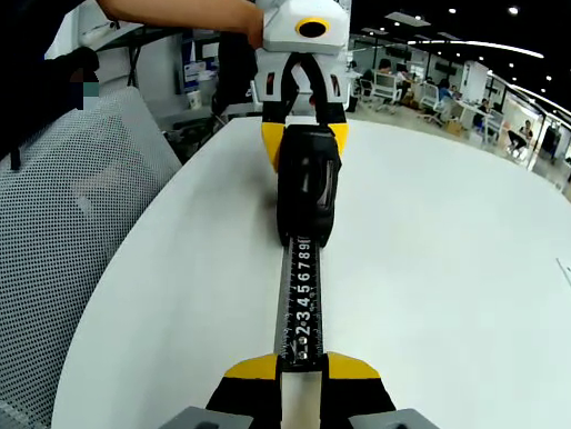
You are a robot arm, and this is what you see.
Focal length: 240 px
i need the depth for the spot at pixel (180, 197)
Tell me briefly.
Somewhere near 26.5 cm.
What is the direct line distance between the spot at pixel (284, 345) and the spot at pixel (372, 349)? Tell me briefly.
5.5 cm
Tell me the distance from the viewpoint to the spot at pixel (372, 349). Tell me briefly.
Looks like 11.9 cm.
Camera distance of the spot at pixel (476, 133)? Tell me briefly.
The depth is 338.0 cm.
the depth at the spot at pixel (413, 91)? Tell me briefly.
That's 393.2 cm.
